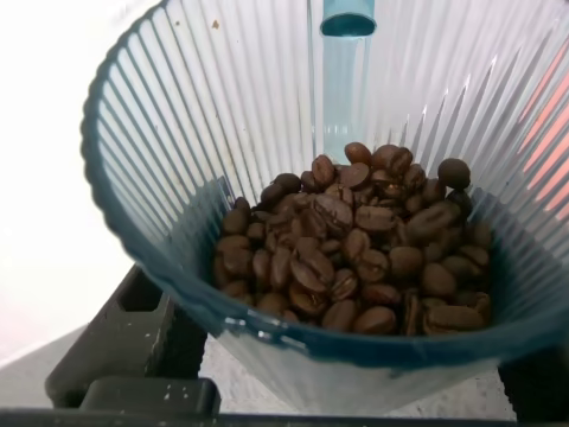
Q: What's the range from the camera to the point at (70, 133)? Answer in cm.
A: 30.3 cm
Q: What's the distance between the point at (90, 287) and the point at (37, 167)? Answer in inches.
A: 8.4 in
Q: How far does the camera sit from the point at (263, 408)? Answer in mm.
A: 309 mm
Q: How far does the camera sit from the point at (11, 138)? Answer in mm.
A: 304 mm
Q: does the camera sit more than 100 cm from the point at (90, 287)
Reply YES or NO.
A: NO
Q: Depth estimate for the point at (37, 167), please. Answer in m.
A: 0.329 m
